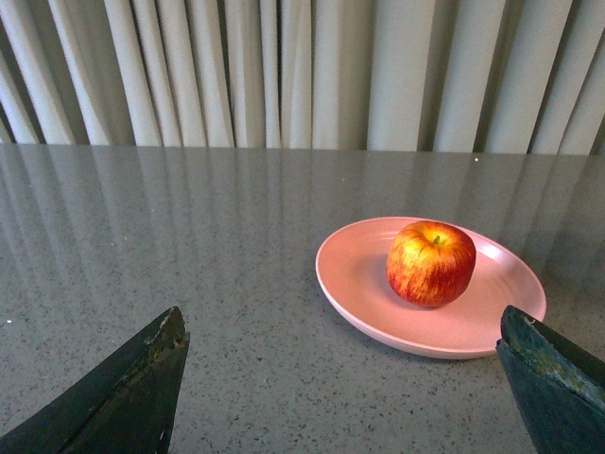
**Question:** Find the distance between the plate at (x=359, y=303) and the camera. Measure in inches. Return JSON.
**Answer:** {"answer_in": 13.0}

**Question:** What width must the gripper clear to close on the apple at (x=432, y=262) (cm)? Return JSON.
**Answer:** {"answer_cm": 6.7}

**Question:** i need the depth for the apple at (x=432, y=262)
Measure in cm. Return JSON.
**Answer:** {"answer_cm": 29.1}

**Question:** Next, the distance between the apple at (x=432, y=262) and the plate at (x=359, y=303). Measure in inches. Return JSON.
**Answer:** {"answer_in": 3.0}

